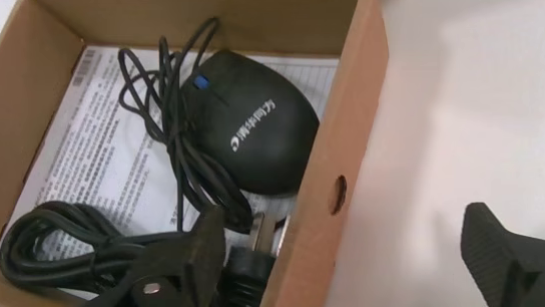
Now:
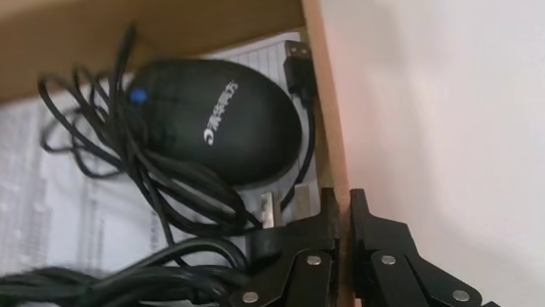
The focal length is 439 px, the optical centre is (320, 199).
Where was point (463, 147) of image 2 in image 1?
[440, 178]
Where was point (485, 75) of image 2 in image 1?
[459, 109]
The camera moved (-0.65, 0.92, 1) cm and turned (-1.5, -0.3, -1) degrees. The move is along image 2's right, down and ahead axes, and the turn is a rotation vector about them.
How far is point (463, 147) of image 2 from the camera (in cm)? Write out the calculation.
In image 1: (440, 178)
Lens distortion: small
Without the rotation = (440, 178) rotated by (1.5, 0.3, 1) degrees = (443, 169)
Parallax in y = 169 - 147 = 22 px
Pixels from centre = 169 - 199 = -30 px
Depth = (focal length * move down - pixels from centre * move ahead) / parallax = (439 * 0.92 - (-30) * 1) / 22 = (403.88 - (-30)) / 22 = 433.88 / 22 = 19.7 cm
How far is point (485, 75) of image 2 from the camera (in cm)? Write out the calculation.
In image 1: (459, 109)
Lens distortion: small
Without the rotation = (459, 109) rotated by (1.5, 0.3, 1) degrees = (464, 99)
Parallax in y = 99 - 75 = 24 px
Pixels from centre = 99 - 199 = -100 px
Depth = (focal length * move down - pixels from centre * move ahead) / parallax = (439 * 0.92 - (-100) * 1) / 24 = (403.88 - (-100)) / 24 = 503.88 / 24 = 21.0 cm
